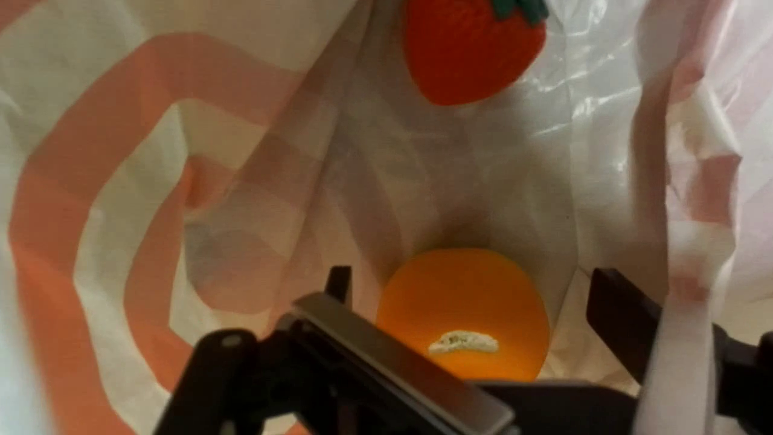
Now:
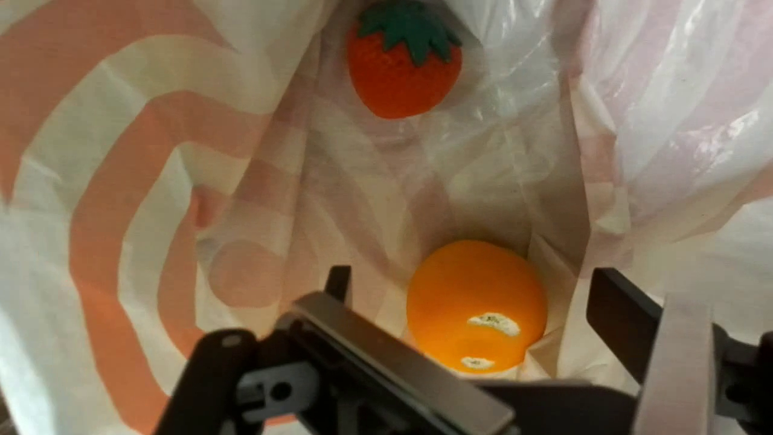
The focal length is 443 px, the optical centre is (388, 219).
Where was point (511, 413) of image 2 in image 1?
on the gripper
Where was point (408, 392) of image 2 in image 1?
on the gripper
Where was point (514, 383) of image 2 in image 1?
on the gripper
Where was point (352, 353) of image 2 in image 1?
on the gripper
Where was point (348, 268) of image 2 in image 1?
on the gripper
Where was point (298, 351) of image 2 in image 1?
on the gripper
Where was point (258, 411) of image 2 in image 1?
on the gripper
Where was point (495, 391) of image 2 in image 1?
on the gripper
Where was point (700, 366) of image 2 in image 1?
on the gripper
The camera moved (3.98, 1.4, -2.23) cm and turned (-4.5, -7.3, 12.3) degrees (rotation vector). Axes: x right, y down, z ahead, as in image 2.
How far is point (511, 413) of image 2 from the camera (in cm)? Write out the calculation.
Match in image 1: it moves with the camera, so can't triangulate
Estimated depth ~ 7.4 cm
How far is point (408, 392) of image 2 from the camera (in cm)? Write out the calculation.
Match in image 1: it moves with the camera, so can't triangulate
Estimated depth ~ 8.1 cm
